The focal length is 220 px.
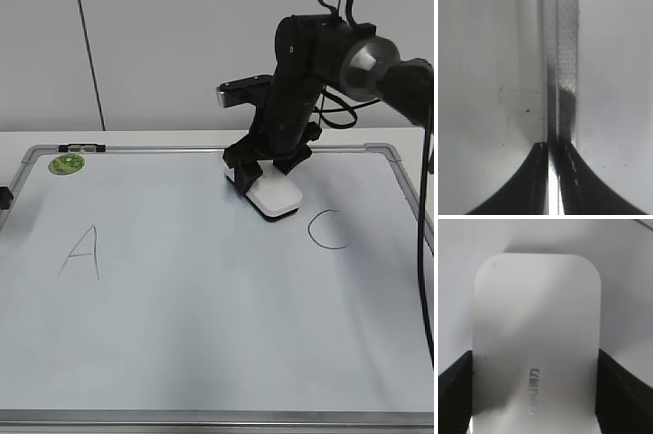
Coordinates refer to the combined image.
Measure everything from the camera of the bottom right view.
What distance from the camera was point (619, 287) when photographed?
14.5 centimetres

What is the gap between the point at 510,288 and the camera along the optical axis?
0.104 metres

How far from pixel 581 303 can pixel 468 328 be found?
8.6 centimetres

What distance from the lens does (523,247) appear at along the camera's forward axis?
14.2 cm

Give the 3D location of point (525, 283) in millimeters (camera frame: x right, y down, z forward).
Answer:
(-10, -21, 104)

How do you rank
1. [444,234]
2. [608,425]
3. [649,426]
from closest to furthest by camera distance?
[649,426], [608,425], [444,234]

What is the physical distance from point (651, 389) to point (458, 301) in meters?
0.125

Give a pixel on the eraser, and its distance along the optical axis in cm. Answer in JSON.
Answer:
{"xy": [536, 340], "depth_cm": 10.5}

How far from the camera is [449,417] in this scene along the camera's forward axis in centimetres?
7.7

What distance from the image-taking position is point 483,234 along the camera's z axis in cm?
14.1

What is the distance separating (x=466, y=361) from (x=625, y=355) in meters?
0.104

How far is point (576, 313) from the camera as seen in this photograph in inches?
4.15

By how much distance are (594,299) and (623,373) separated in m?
0.035

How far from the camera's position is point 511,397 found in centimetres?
10.5

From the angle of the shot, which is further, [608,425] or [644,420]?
[608,425]

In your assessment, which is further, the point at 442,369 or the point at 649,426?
the point at 442,369

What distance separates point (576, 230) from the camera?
140mm

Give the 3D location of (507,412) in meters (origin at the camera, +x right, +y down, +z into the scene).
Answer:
(-0.018, 0.041, 0.106)
